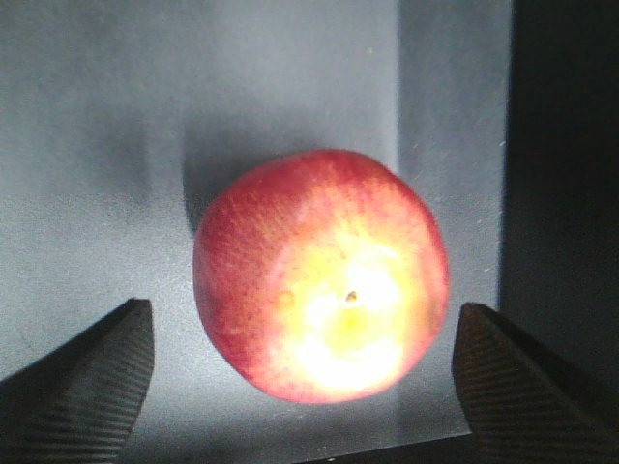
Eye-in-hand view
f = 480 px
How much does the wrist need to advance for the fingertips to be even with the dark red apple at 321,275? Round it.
approximately 1 centimetre
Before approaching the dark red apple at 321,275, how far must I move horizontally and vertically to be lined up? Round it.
right 0 centimetres, up 1 centimetre
